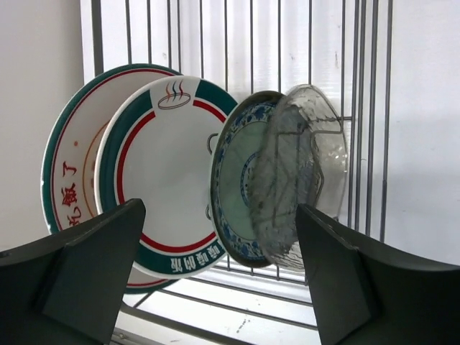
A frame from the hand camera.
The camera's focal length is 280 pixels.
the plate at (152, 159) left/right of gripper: left
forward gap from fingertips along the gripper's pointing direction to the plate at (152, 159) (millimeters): 78
